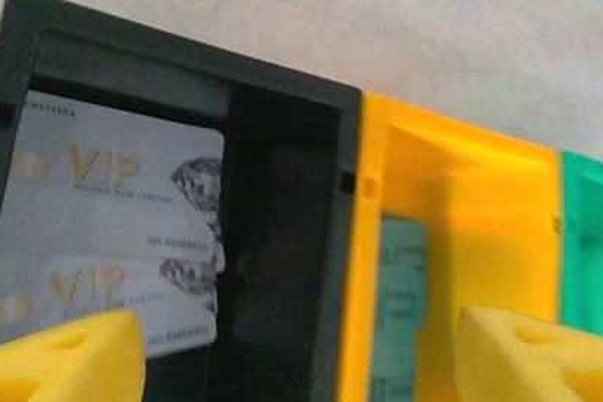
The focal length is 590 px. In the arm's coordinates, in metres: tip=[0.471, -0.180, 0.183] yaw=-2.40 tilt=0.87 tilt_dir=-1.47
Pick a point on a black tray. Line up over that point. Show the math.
Black tray: pixel (288, 191)
Spot straight below the gripper: (65, 286)
Gap right in the picture: about 0.067 m
Gap up in the picture: about 0.033 m
Picture right, in the arm's axes = (cos(yaw), sin(yaw)) = (cos(-2.40), sin(-2.40)) = (-0.737, -0.675)
Picture up, in the arm's axes = (-sin(yaw), cos(yaw)) = (0.675, -0.737)
Move = gap right * picture right + gap up * picture up = 0.067 * (-0.737, -0.675) + 0.033 * (0.675, -0.737) = (-0.027, -0.070) m
New position = tip + move = (0.471, -0.180) + (-0.027, -0.070) = (0.444, -0.250) m
Length of the move = sqrt((-0.027)^2 + (-0.070)^2) = 0.075 m
Lined up to begin with (within 0.02 m)? 0.075 >= 0.02, so no
